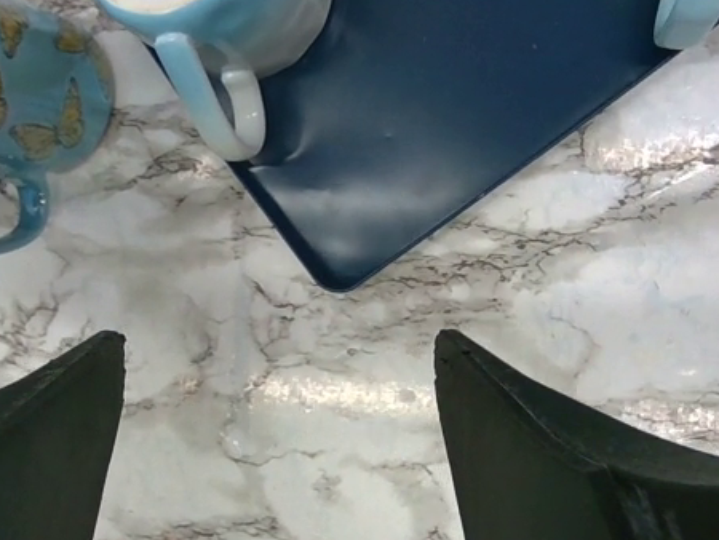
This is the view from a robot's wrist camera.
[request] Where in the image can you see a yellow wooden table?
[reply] I can't answer that: there isn't a yellow wooden table in the photo.
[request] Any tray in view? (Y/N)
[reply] Y
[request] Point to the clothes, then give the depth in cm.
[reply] I can't find the clothes in this picture.
